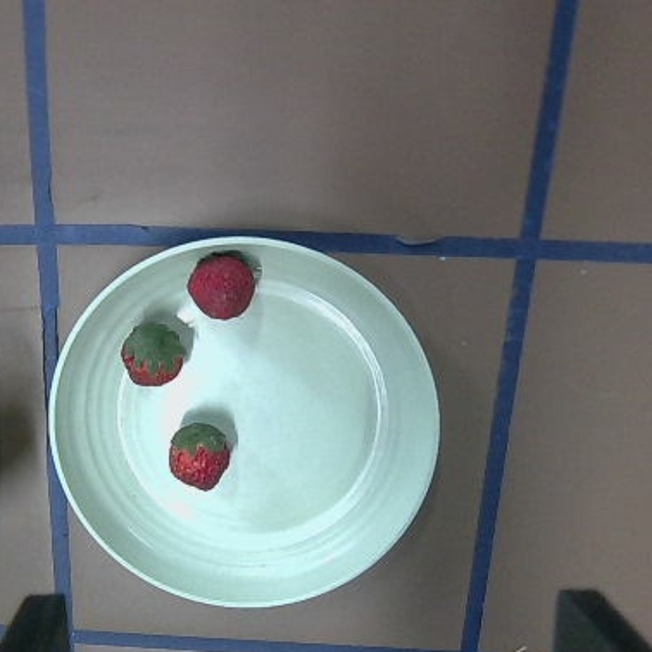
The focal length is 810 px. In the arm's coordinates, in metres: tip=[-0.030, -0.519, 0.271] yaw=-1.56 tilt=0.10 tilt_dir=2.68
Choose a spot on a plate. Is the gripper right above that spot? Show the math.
Plate: at (344, 433)
Where the gripper would land: (309, 337)
Error right in the picture ≈ 0.018 m
Error up in the picture ≈ -0.052 m
Picture right, in the arm's axes = (cos(yaw), sin(yaw)) = (cos(-1.56), sin(-1.56)) = (0.011, -1.000)
Picture up, in the arm's axes = (-sin(yaw), cos(yaw)) = (1.000, 0.011)
Move = error right × picture right + error up × picture up = 0.018 × (0.011, -1.000) + (-0.052) × (1.000, 0.011) = (-0.052, -0.019) m
Goal = tip + move = (-0.030, -0.519) + (-0.052, -0.019) = (-0.082, -0.538) m
Distance to move = √((-0.052)² + (-0.019)²) = 0.055 m
Lined up (within 0.02 m)? 0.055 ≥ 0.02, so no
